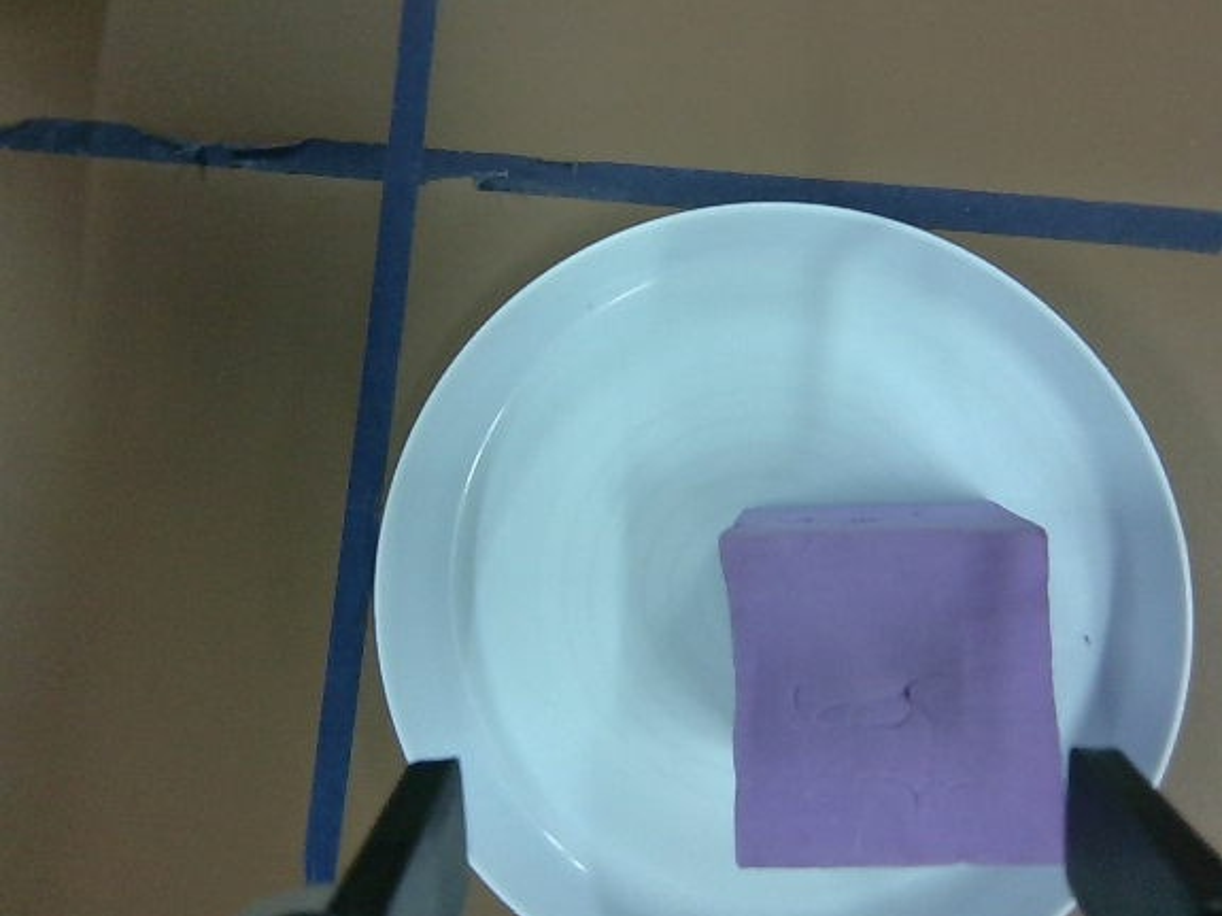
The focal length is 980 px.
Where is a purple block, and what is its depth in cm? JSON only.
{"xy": [895, 740], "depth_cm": 18.0}
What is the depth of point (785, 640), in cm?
18.5
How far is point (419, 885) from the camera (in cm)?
12.1
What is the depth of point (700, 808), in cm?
24.6
